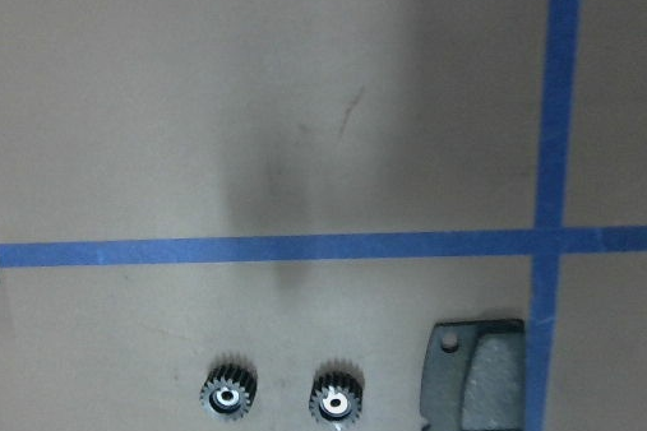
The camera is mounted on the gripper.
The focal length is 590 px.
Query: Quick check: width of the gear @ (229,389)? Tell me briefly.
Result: It's about 0.020 meters across.
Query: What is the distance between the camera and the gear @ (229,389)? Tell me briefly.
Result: Maybe 0.237 meters.
